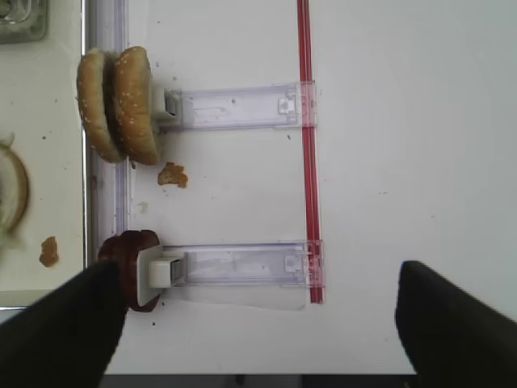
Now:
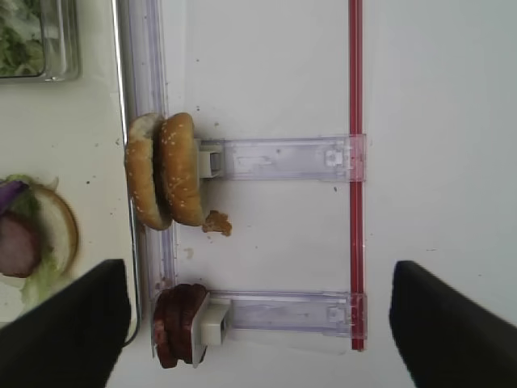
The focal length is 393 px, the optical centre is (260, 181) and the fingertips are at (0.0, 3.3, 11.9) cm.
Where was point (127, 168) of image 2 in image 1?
[77, 78]
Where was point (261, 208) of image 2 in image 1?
[217, 159]
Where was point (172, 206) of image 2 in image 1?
[122, 126]
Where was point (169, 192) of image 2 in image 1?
[119, 111]
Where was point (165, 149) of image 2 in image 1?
[117, 69]
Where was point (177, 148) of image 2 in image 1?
[129, 66]
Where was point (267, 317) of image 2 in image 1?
[223, 271]
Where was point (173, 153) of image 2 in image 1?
[124, 70]
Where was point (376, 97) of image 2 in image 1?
[323, 47]
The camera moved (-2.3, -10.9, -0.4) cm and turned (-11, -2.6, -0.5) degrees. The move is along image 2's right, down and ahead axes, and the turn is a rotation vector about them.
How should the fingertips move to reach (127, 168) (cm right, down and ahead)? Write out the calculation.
In image 1: (77, 78)
Lens distortion: small
With the camera's turn undone = (77, 78) rotated by (11, 2.6, 0.5) degrees = (87, -7)
Parallax in y = -7 - 168 = -175 px
Pixels from centre = -7 - 181 = -188 px
Depth = (focal length * move down - pixels from centre * move ahead) / parallax = (393 * (-10.9) - (-188) * (-0.4)) / (-175) = (-4283.7 - 75.2) / (-175) = -4358.9 / (-175) = 24.9 cm
Right of the camera = (x - centre x) * depth / focal length = (127 - 260) * 24.9 / 393 = -8.4 cm
Down from the camera = (y - centre y) * depth / focal length = (168 - 181) * 24.9 / 393 = -0.8 cm
From the fingertips = (right, down, depth) - fingertips = (-8.4, -0.8, 24.9) - (0.0, 3.3, 11.9) = (-8.4, -4.1, 13.0) cm
Would the fingertips close on that exact spot? no
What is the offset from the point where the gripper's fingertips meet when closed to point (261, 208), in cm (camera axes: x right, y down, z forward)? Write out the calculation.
In image 1: (217, 159)
Lens distortion: small
With the camera's turn undone = (217, 159) rotated by (11, 2.6, 0.5) degrees = (235, 81)
Parallax in y = 81 - 208 = -127 px
Pixels from centre = 81 - 181 = -100 px
Depth = (focal length * move down - pixels from centre * move ahead) / parallax = (393 * (-10.9) - (-100) * (-0.4)) / (-127) = (-4283.7 - 40) / (-127) = -4323.7 / (-127) = 34.0 cm
Right of the camera = (x - centre x) * depth / focal length = (261 - 260) * 34.0 / 393 = 0.1 cm
Down from the camera = (y - centre y) * depth / focal length = (208 - 181) * 34.0 / 393 = 2.3 cm
From the fingertips = (right, down, depth) - fingertips = (0.1, 2.3, 34.0) - (0.0, 3.3, 11.9) = (0.1, -1.0, 22.1) cm
Would the fingertips close on that exact spot? no
